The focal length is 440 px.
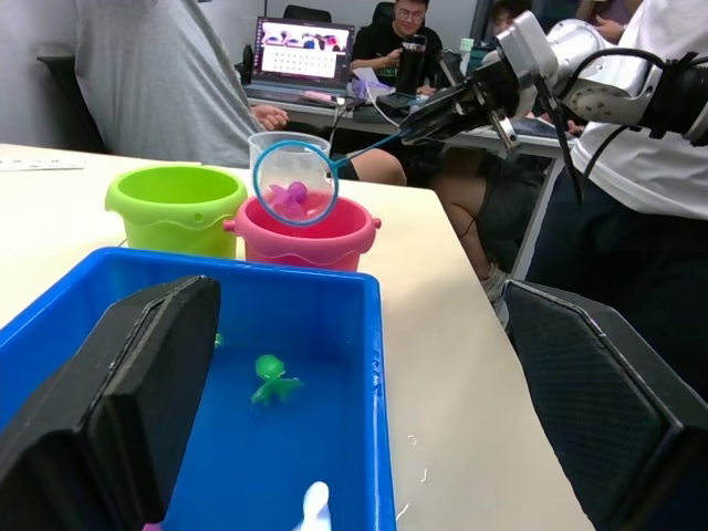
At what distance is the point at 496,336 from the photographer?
1.307 ft

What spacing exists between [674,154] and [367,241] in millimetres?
418

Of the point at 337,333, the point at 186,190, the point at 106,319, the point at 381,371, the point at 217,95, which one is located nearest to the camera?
the point at 106,319

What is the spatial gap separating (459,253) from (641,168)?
0.294 meters

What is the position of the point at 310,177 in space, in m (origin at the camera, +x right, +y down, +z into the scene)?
(-0.035, -0.075, 0.374)

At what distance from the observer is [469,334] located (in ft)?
1.304

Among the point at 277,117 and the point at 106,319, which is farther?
the point at 277,117

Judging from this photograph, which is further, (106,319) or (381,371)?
(381,371)

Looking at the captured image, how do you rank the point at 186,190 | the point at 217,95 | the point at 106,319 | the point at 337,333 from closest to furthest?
the point at 106,319
the point at 337,333
the point at 186,190
the point at 217,95

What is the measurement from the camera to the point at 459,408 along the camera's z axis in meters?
0.312

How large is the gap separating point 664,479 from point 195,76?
1.074 metres

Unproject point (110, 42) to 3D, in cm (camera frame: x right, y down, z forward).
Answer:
(-50.0, -46.5, 90.1)

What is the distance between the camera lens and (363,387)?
22.0 cm

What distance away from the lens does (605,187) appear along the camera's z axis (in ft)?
2.152

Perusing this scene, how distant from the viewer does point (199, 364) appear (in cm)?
8.3

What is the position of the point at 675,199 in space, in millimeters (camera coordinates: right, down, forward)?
(414, -84, 547)

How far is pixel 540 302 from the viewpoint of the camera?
83mm

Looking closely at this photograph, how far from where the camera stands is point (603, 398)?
64mm

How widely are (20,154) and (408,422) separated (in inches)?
28.94

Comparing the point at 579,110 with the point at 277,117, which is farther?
the point at 277,117

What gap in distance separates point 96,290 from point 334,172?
0.197m

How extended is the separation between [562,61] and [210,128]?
816mm

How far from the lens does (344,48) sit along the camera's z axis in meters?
1.523
